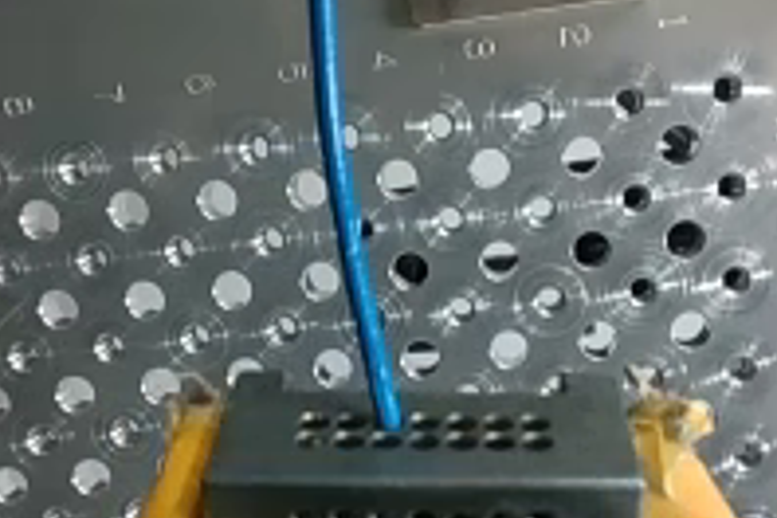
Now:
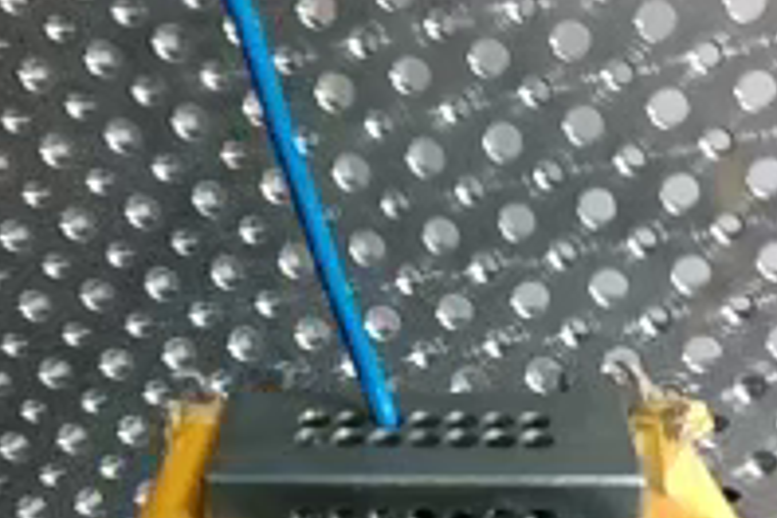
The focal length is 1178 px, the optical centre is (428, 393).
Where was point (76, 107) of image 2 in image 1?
out of view
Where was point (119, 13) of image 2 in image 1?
out of view
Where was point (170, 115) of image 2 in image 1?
out of view
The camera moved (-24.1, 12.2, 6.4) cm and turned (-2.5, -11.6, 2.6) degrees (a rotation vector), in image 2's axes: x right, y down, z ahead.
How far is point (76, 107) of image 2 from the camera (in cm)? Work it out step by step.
In image 1: out of view, so can't triangulate
Estimated depth: about 32.3 cm
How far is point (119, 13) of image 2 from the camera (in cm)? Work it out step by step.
In image 1: out of view, so can't triangulate
Estimated depth: about 31.3 cm
